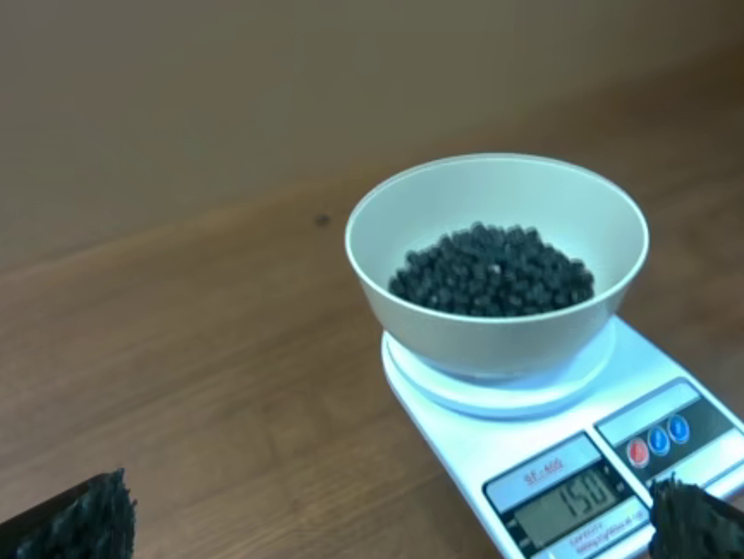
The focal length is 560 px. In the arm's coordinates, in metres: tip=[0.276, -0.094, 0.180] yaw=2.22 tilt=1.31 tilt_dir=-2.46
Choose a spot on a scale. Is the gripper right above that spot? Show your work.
Scale: at (595, 468)
Going straight down, the gripper lands: below the picture
Error right in the picture ≈ 0.079 m
Error up in the picture ≈ 0.113 m
Picture right, in the arm's axes = (cos(yaw), sin(yaw)) = (cos(2.22), sin(2.22)) = (-0.605, 0.797)
Picture up, in the arm's axes = (-sin(yaw), cos(yaw)) = (-0.797, -0.605)
Move = error right * picture right + error up * picture up = 0.079 * (-0.605, 0.797) + 0.113 * (-0.797, -0.605) = (-0.138, -0.005) m
Target = tip + move = (0.276, -0.094) + (-0.138, -0.005) = (0.138, -0.099) m
Distance to move = sqrt((-0.138)^2 + (-0.005)^2) = 0.138 m
Lined up (within 0.02 m)? 0.138 >= 0.02, so no
